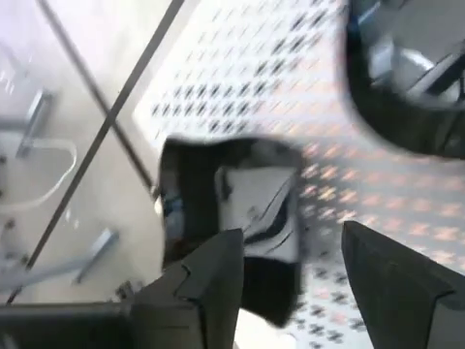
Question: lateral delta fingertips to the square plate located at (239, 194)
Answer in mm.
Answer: Estimate: 23 mm to the left.

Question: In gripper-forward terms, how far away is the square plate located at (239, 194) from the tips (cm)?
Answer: That'd be 8.0 cm.

